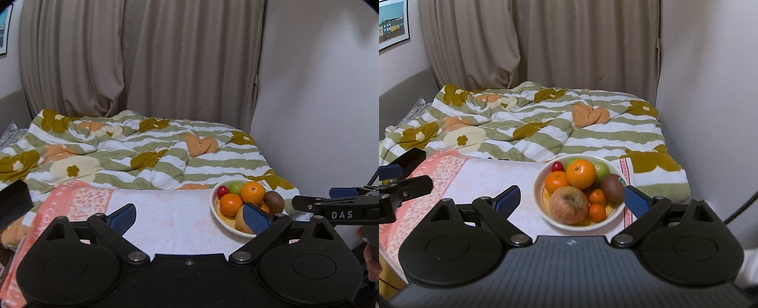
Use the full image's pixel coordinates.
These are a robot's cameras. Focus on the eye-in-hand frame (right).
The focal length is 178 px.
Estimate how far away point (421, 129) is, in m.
0.89
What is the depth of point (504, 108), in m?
1.08
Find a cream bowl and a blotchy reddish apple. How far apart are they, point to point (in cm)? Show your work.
Cream bowl: pixel (538, 189), depth ≈ 37.2 cm
Blotchy reddish apple: pixel (568, 204), depth ≈ 28.8 cm
Gap in the image plane ≈ 6.7 cm
Depth gap = 37.2 - 28.8 = 8.4 cm
Distance = √(gap in the image plane² + depth gap²) = √(6.7² + 8.4²) = 10.7 cm
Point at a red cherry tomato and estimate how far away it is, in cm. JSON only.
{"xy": [557, 166], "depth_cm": 40.7}
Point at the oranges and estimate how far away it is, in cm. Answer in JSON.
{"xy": [581, 174], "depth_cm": 33.2}
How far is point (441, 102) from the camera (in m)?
1.06
